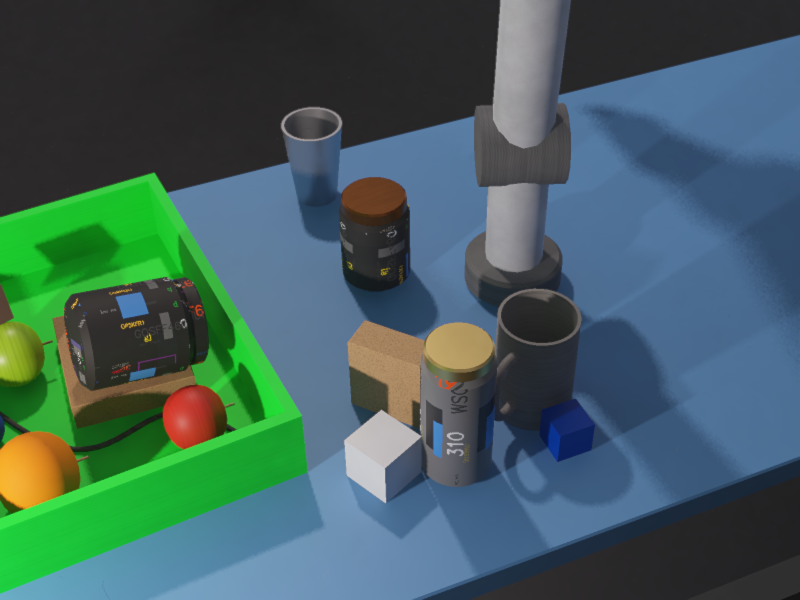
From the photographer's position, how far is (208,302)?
117.2 cm

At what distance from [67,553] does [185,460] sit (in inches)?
4.92

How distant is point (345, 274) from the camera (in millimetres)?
1242

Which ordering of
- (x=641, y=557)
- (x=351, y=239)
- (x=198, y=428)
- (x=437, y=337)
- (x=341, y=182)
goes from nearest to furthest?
(x=437, y=337)
(x=198, y=428)
(x=351, y=239)
(x=341, y=182)
(x=641, y=557)

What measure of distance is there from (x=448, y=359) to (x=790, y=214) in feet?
1.857

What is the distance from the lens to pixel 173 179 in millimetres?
2700

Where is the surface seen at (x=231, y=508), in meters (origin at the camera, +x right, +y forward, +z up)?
(-0.147, 1.032, -0.182)

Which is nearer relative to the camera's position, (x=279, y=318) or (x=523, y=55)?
(x=523, y=55)

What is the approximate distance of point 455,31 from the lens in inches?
125.28

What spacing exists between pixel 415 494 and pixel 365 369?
0.405ft

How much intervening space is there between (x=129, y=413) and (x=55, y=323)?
0.132 m

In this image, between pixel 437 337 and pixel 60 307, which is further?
pixel 60 307

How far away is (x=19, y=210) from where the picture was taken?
103.21 inches

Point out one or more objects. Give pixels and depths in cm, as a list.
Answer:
- cube [383, 456]: 101.1 cm
- box [386, 372]: 106.8 cm

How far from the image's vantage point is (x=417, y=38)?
315.7cm

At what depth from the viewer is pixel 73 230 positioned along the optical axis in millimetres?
1260

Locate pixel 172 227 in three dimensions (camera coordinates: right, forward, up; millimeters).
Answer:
(-235, 1220, 75)

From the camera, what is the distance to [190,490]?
39.44 inches
